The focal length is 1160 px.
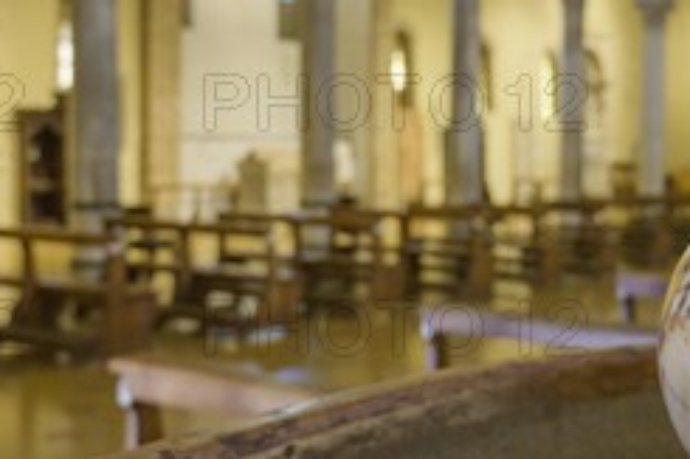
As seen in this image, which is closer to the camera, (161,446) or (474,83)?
(161,446)

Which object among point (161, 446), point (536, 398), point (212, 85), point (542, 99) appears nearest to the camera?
point (161, 446)

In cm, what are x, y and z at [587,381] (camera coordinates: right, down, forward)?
(66, 42, 314)

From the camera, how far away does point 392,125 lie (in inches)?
696

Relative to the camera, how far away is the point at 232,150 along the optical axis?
1752 cm

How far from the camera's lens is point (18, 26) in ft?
51.5

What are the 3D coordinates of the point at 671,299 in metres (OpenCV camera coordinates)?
(0.51, 0.11, 1.78)

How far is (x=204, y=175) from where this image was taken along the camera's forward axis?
670 inches

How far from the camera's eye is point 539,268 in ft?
39.1

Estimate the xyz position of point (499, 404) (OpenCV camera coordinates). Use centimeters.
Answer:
(39, 44, 294)

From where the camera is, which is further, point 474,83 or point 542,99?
point 542,99

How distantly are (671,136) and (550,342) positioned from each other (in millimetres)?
22109

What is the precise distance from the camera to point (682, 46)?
2527 cm

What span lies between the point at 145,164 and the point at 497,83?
818 centimetres

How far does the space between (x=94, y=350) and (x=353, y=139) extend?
11292 mm

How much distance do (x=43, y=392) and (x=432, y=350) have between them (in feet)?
8.87

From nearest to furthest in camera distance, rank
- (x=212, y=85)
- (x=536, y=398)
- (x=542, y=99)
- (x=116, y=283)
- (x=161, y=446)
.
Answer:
1. (x=161, y=446)
2. (x=536, y=398)
3. (x=116, y=283)
4. (x=212, y=85)
5. (x=542, y=99)

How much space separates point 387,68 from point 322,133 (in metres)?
6.61

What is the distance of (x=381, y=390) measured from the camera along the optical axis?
2.74 metres

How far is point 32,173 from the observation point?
619 inches

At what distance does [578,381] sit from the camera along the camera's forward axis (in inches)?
123

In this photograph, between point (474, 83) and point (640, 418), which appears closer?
point (640, 418)

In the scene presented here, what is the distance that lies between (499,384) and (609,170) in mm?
21111
